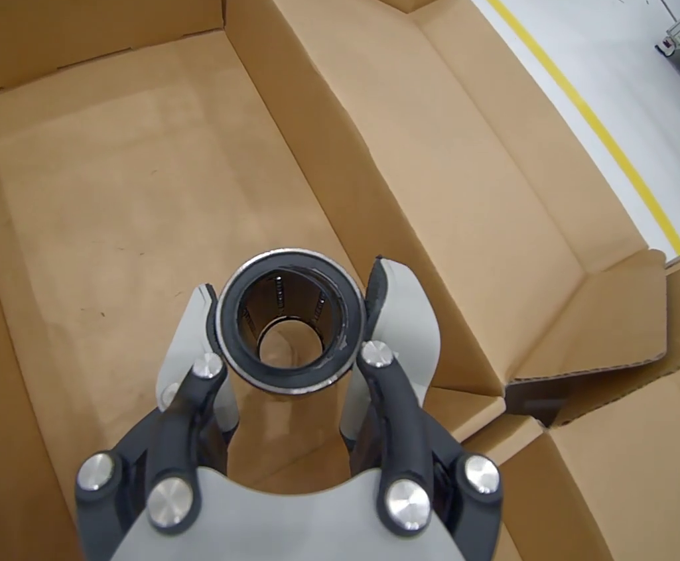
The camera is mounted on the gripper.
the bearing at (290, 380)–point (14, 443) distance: 146 mm
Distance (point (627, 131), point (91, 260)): 2066 mm
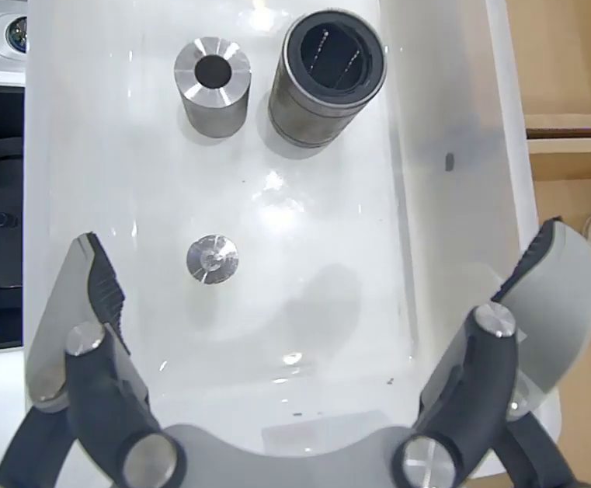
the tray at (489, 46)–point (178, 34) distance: 184 mm
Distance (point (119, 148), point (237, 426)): 182 mm
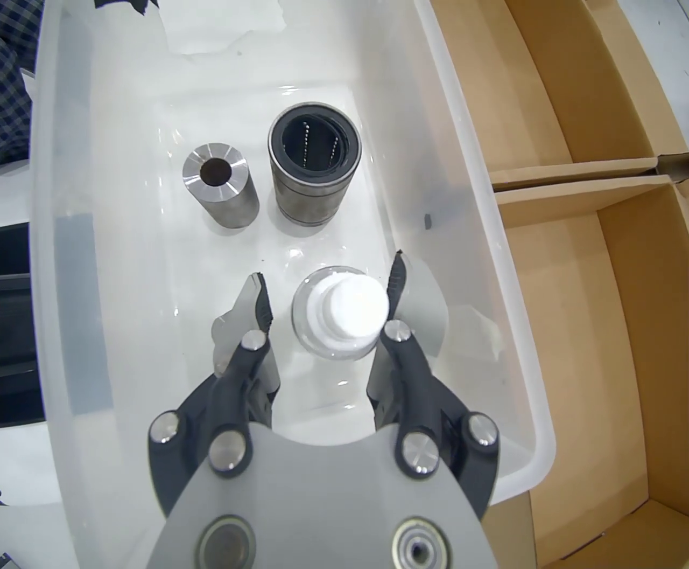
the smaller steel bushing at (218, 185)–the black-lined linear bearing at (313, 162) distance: 62 mm
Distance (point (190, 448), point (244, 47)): 240 mm
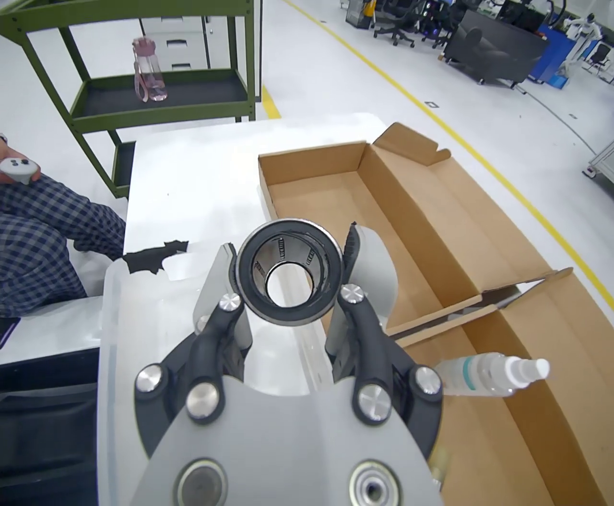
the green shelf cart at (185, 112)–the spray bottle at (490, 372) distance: 1055 mm
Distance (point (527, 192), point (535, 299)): 1830 mm
